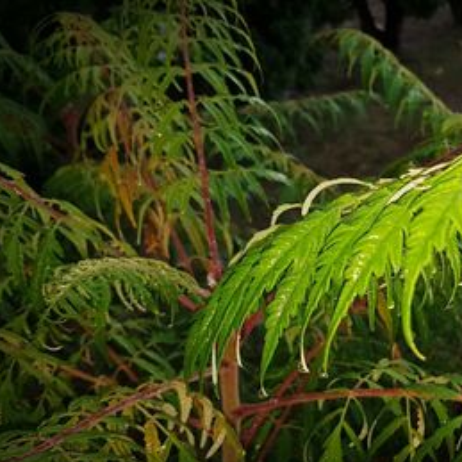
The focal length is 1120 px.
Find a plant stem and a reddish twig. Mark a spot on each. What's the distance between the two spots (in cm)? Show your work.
Plant stem: pixel (231, 411), depth ≈ 66.3 cm
Reddish twig: pixel (279, 395), depth ≈ 65.9 cm
Difference across the image ≈ 3.0 cm
Depth difference = 66.3 − 65.9 = 0.4 cm
Straight-line distance = √(difference across the image² + depth difference²) = √(3.0² + 0.4²) = 3.0 cm
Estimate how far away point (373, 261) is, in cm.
44.9
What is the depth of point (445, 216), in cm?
43.8
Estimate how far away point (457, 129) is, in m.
0.836
